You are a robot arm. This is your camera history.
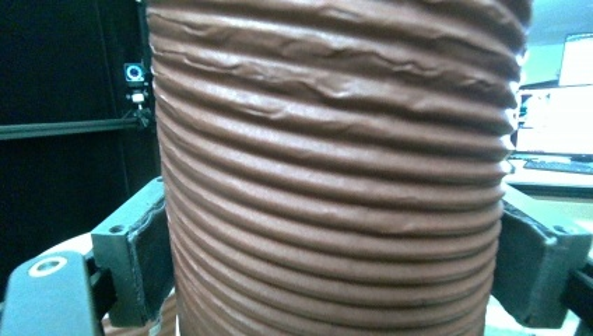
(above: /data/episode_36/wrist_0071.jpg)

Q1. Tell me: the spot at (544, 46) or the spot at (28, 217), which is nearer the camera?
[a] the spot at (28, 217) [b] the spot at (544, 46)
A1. [a] the spot at (28, 217)

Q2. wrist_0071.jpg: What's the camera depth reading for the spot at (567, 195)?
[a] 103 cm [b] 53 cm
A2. [a] 103 cm

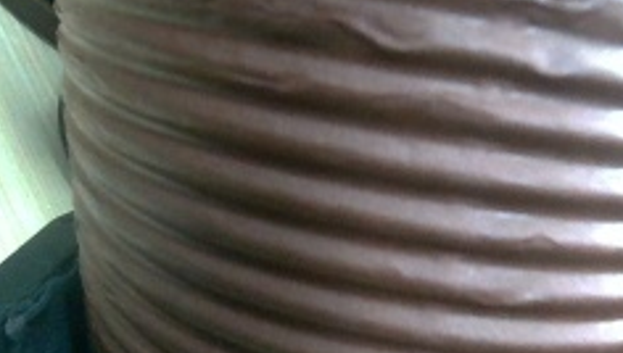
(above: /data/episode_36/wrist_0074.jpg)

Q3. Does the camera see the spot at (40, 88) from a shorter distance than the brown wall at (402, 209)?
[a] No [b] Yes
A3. [a] No

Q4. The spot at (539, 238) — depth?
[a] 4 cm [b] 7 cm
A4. [a] 4 cm

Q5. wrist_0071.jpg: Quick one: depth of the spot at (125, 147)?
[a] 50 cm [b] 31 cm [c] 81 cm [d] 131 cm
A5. [d] 131 cm

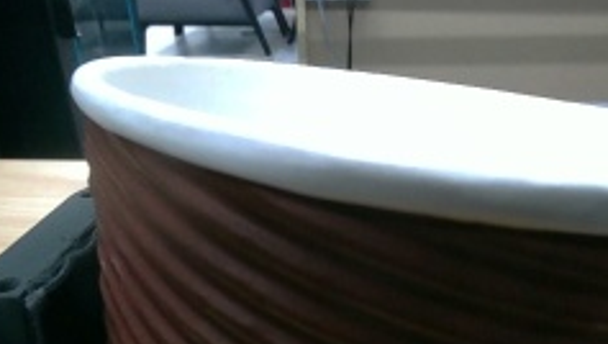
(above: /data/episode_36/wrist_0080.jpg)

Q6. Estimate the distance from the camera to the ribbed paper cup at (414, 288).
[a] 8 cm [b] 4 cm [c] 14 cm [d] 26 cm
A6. [b] 4 cm

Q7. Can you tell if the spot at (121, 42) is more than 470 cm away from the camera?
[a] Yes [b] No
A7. [b] No

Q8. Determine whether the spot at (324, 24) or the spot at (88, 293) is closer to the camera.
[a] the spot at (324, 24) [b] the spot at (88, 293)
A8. [b] the spot at (88, 293)

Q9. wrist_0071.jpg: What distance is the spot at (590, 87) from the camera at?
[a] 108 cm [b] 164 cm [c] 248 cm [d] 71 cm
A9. [b] 164 cm

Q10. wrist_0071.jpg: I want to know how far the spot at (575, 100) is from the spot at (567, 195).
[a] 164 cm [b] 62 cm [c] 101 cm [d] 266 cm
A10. [c] 101 cm

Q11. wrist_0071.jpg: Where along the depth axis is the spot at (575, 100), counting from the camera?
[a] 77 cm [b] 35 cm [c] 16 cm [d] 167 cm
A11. [d] 167 cm

